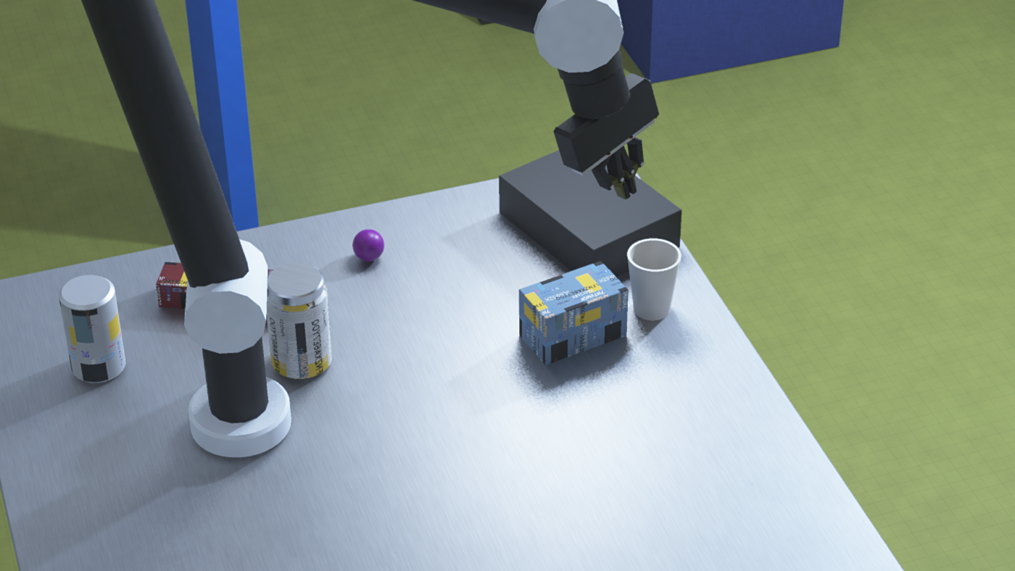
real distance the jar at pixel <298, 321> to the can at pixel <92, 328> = 0.8 ft
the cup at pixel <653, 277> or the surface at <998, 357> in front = The cup at pixel <653, 277>
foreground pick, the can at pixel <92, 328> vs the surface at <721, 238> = The can at pixel <92, 328>
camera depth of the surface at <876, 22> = 16.0 ft
